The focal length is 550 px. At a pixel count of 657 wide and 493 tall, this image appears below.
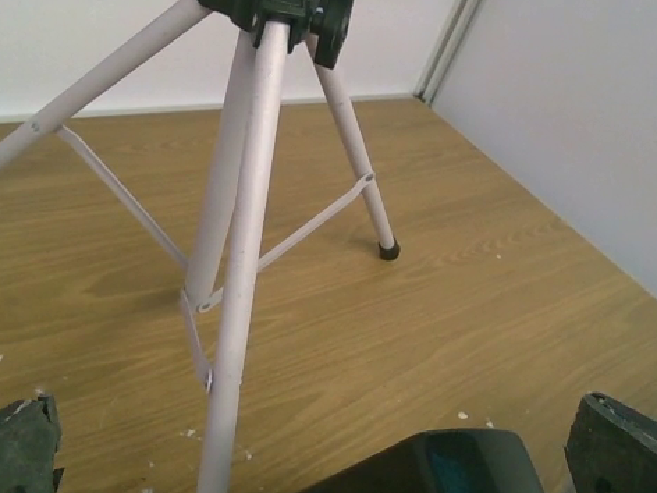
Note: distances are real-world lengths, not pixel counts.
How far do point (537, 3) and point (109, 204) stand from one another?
23.91 inches

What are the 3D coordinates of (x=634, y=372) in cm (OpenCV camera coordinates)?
(28.7, 11.8, 52.4)

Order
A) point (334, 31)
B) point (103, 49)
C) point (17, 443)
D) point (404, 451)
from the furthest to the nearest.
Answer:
point (103, 49), point (334, 31), point (404, 451), point (17, 443)

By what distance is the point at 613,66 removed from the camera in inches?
26.31

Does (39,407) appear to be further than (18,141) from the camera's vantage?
No

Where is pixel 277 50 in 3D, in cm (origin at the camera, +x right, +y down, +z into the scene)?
(-2.1, -8.1, 22.2)

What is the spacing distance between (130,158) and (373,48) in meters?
0.393

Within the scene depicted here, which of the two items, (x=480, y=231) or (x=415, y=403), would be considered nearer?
(x=415, y=403)

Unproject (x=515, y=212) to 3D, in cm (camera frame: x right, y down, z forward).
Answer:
(22.9, -4.2, 67.6)

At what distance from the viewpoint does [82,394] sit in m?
0.337

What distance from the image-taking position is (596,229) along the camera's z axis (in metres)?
0.717

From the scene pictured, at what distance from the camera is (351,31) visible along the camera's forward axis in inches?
27.92

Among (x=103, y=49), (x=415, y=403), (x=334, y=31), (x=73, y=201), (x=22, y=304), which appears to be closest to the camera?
(x=334, y=31)

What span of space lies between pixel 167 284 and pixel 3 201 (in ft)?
0.506

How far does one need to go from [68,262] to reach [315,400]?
21.3 centimetres

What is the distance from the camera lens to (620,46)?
658 millimetres

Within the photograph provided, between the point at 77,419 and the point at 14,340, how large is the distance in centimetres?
7.2

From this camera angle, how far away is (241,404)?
0.369 meters

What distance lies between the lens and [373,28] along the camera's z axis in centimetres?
72.8

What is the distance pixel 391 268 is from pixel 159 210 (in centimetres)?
22.1

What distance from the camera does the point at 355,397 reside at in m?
0.403

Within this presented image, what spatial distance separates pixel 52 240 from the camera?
41.8 cm

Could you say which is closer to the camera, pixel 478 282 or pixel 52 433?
pixel 52 433
